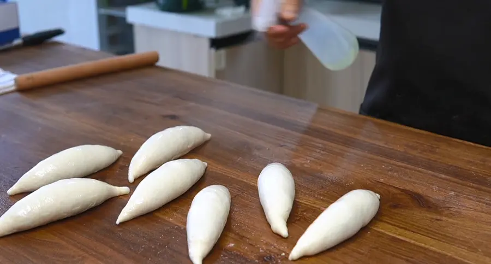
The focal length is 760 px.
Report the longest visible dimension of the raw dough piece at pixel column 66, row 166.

about 0.16m

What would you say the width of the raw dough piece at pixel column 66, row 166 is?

about 0.04m

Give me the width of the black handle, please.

about 0.02m

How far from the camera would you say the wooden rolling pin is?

about 1.35m

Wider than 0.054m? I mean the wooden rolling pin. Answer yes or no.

no

